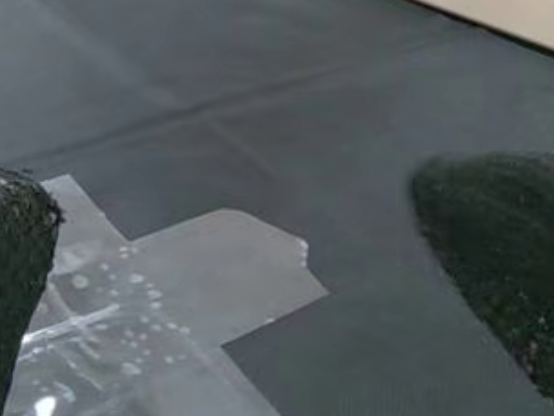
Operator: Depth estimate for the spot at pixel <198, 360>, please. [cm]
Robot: 21.5 cm
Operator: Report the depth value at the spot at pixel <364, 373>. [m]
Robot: 0.218 m
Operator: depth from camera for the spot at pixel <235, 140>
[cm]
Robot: 31.7 cm
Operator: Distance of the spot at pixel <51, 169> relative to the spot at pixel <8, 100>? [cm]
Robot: 6.2 cm
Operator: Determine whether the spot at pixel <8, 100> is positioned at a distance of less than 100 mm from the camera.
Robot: no
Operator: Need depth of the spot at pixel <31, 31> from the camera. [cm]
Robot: 38.7 cm
